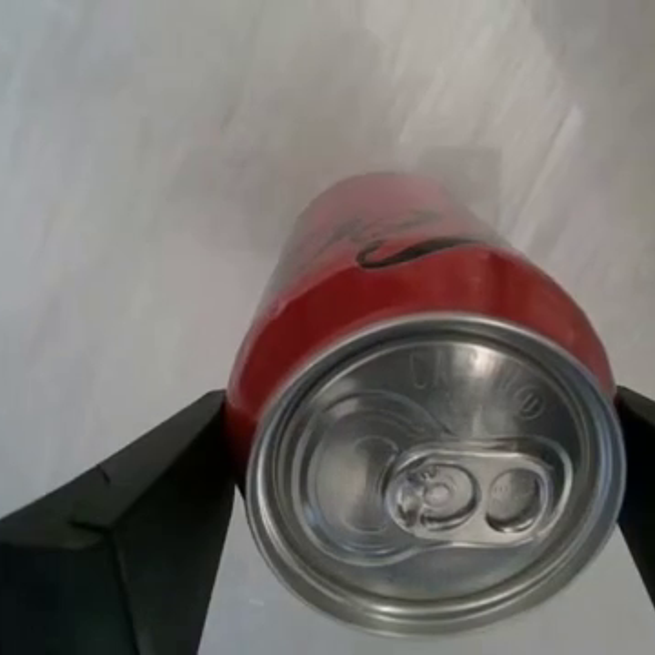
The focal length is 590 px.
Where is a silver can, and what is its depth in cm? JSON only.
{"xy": [435, 488], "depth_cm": 8.3}
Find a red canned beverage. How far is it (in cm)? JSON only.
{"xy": [424, 428], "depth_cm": 8.2}
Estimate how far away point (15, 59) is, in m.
0.175
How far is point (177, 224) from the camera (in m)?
0.193
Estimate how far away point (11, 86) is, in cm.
17.8
